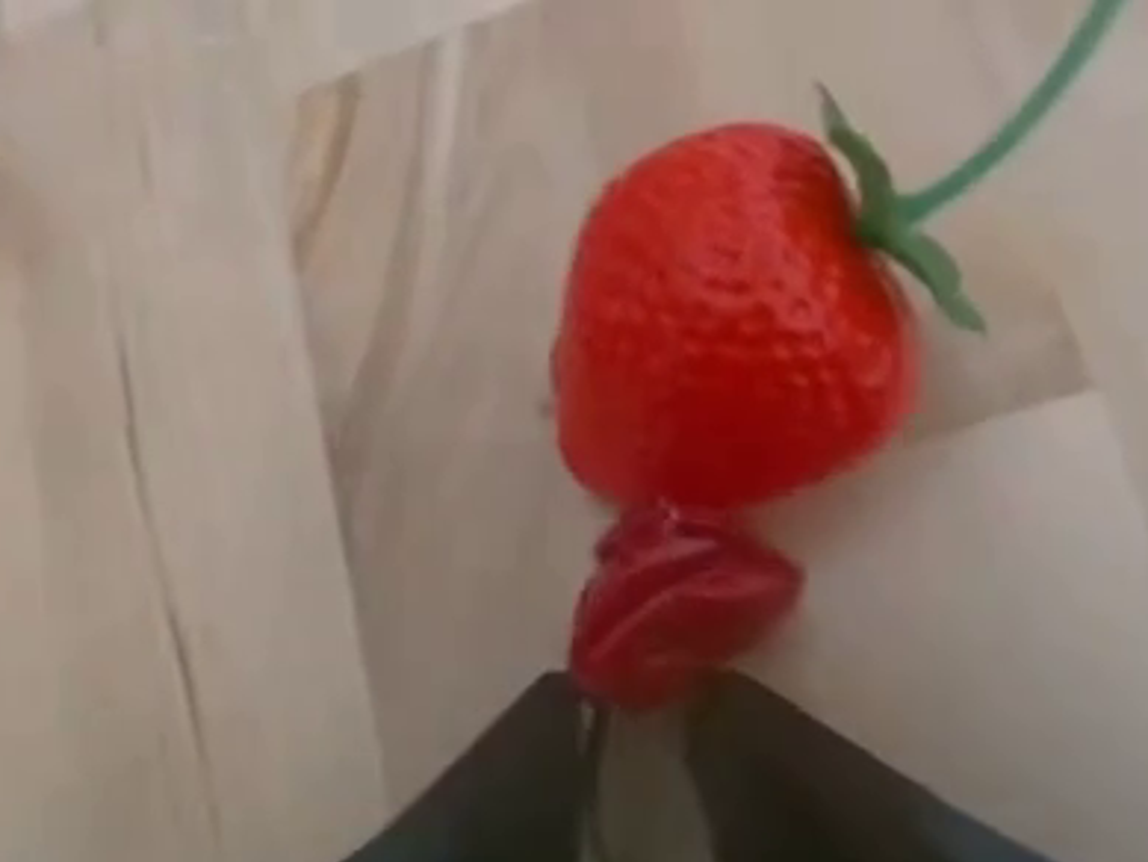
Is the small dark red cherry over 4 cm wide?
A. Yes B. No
B.
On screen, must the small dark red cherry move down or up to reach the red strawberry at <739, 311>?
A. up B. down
A.
